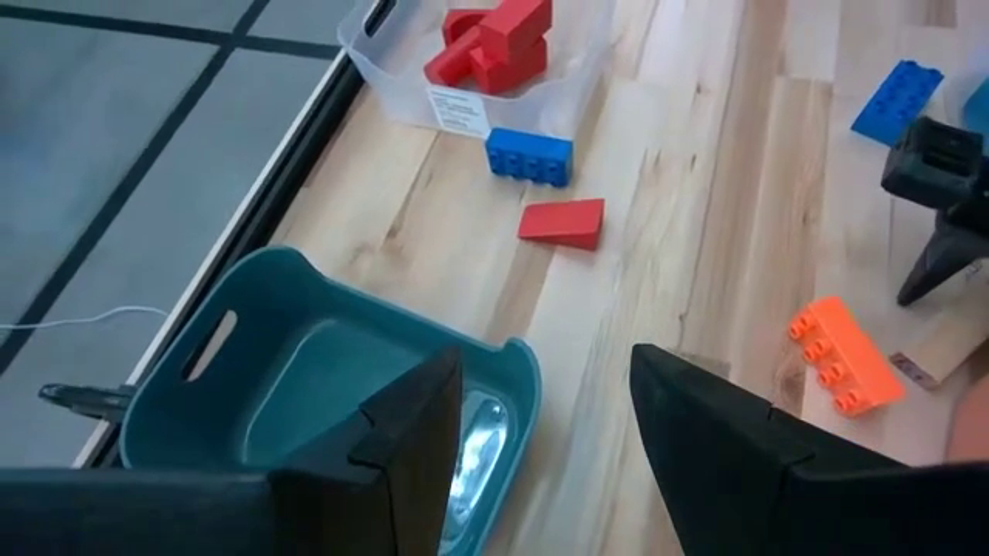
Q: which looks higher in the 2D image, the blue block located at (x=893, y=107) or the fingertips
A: In the 2D image, the blue block located at (x=893, y=107) appears higher than the fingertips.
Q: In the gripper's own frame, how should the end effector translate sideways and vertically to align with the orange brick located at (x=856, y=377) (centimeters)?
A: Move the gripper 18.8 cm to the right and 8.8 cm down.
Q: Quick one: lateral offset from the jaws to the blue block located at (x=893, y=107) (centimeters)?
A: About 27.9 cm to the right, I think.
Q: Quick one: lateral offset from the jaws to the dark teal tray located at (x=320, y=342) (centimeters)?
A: About 13.8 cm to the left, I think.
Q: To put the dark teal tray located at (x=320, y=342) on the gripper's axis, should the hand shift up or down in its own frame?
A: Shift down.
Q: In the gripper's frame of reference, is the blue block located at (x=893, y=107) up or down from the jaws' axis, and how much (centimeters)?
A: The up/down move of the end effector in its own frame that lines it up with the blue block located at (x=893, y=107) is 5.3 cm up.
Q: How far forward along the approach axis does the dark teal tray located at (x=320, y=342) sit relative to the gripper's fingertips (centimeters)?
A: 22.3 cm from the fingertips.
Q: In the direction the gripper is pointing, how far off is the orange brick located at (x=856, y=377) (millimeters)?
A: About 145 mm along the axis.
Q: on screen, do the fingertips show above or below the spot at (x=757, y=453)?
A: The fingertips appear above the spot at (x=757, y=453) in the picture.
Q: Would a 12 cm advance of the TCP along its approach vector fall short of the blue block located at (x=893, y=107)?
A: Yes.
